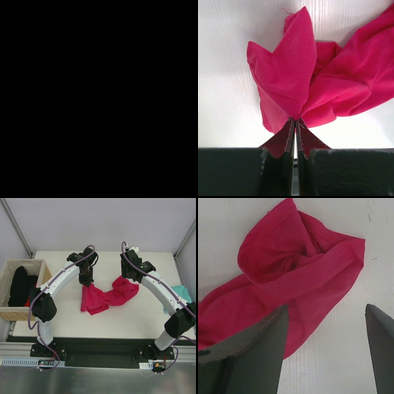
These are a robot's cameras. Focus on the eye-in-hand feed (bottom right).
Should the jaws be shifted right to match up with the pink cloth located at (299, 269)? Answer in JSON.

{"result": false}

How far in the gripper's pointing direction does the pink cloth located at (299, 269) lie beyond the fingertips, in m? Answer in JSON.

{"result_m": 0.140}

